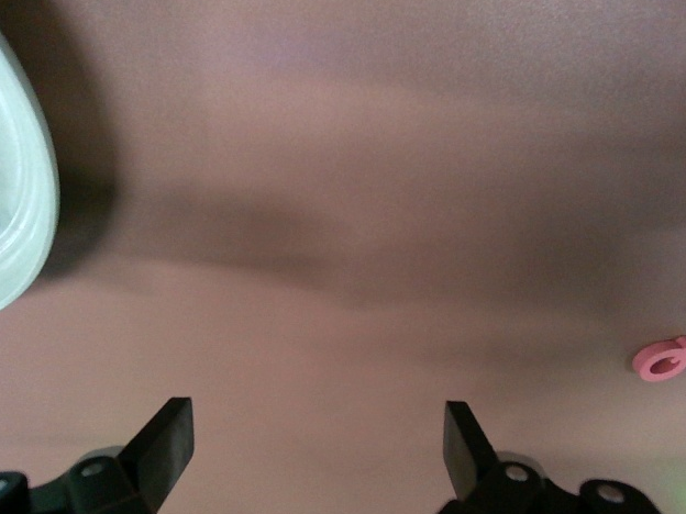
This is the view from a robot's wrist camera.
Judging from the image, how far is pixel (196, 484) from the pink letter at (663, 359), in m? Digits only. 0.363
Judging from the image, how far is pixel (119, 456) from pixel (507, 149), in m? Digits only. 0.187
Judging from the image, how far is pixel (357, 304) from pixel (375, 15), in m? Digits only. 0.144
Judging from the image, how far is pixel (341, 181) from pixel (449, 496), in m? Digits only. 0.330
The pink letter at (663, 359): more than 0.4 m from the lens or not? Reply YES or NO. NO
